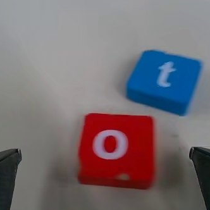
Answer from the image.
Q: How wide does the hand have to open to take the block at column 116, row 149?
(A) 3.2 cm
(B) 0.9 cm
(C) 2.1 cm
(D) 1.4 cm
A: (A)
